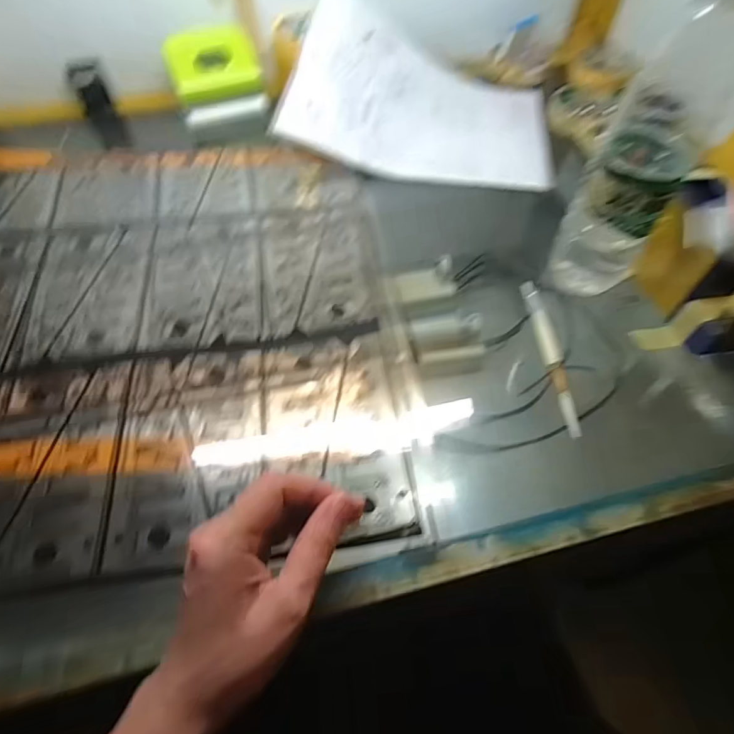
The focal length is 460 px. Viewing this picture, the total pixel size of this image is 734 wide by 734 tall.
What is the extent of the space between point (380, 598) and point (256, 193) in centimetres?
40.5

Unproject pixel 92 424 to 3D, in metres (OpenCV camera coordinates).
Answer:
(-0.194, 0.041, 0.329)

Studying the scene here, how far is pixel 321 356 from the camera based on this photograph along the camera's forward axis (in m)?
0.361

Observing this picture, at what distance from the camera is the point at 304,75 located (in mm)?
510

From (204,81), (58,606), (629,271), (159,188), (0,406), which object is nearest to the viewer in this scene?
(58,606)

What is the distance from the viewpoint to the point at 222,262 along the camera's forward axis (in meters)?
0.426

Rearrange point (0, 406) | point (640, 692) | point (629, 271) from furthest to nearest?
point (640, 692) > point (629, 271) > point (0, 406)

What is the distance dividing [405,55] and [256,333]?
0.427 metres

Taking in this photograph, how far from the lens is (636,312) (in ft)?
1.783

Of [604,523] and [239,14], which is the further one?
[239,14]

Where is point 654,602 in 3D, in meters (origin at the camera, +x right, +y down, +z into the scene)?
(0.683, 0.559, 1.062)

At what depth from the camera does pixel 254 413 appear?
1.091 feet

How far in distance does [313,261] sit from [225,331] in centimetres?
10.6

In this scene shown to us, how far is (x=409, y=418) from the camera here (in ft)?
1.067

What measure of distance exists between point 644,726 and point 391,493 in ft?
3.949

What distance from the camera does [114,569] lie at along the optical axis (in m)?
0.276

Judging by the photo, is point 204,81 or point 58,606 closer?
point 58,606

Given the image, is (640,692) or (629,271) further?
(640,692)

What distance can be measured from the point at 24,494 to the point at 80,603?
0.280 ft

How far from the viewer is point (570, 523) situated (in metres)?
0.291

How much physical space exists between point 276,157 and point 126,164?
16.6 cm

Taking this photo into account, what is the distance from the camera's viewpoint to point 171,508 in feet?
0.967

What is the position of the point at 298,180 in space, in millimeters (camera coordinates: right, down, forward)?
(-72, -199, 497)
